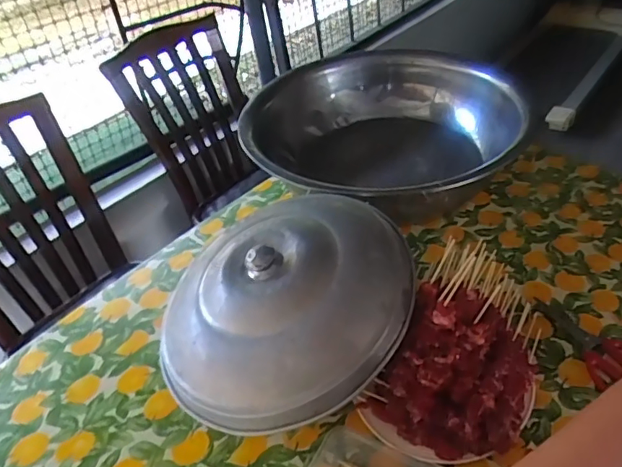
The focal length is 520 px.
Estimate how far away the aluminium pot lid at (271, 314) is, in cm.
69.1
